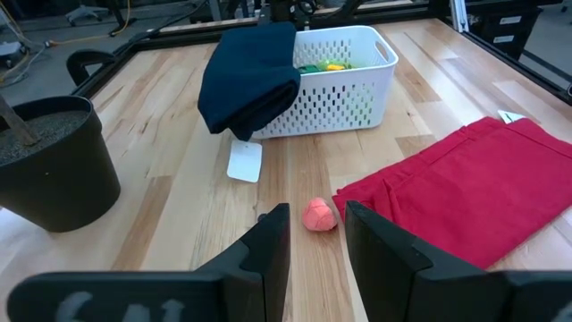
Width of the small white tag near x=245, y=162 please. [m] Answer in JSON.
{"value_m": 0.035}
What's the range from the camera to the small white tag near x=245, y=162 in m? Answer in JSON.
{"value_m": 0.324}
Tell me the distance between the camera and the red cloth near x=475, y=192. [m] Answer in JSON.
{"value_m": 0.266}
